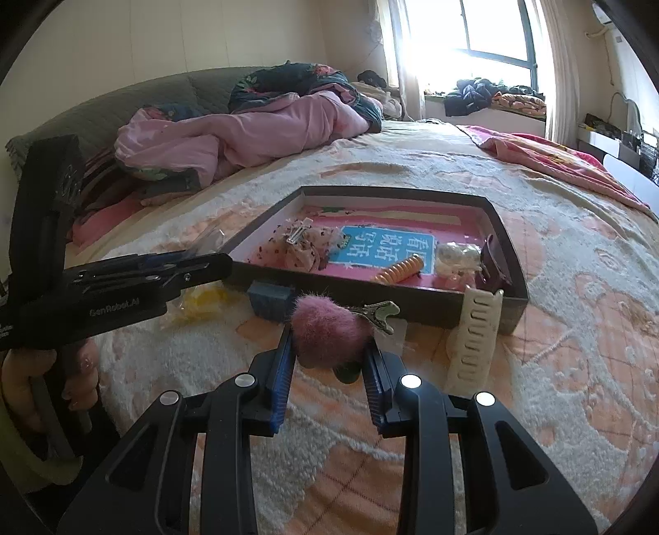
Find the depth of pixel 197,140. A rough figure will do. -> About 65cm
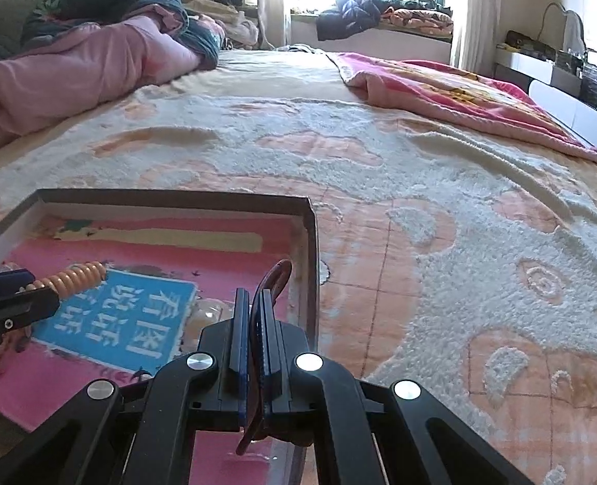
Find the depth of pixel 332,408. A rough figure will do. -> About 6cm
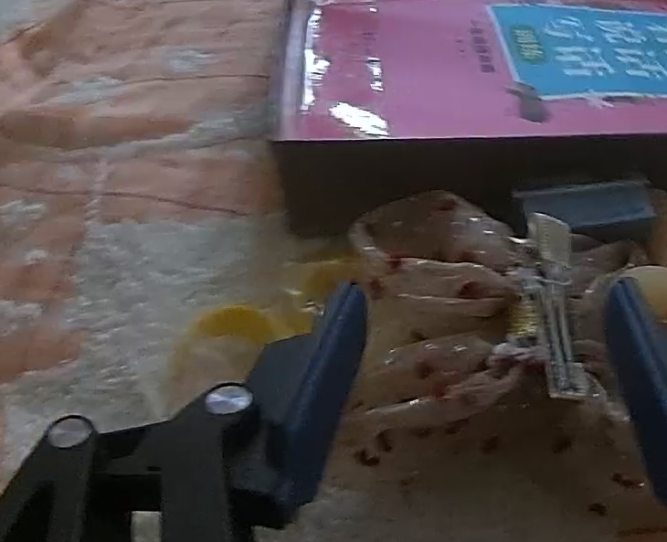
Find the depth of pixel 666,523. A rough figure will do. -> About 12cm
